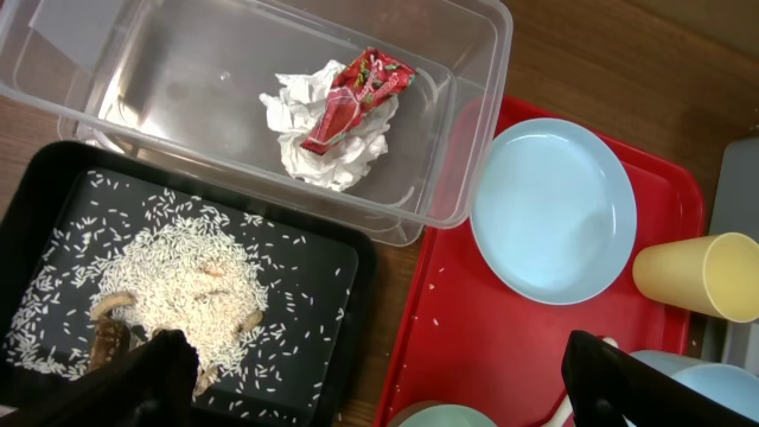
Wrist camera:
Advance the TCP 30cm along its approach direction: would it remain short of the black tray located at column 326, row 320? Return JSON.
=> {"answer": false}
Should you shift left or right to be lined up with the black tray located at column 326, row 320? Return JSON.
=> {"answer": "left"}
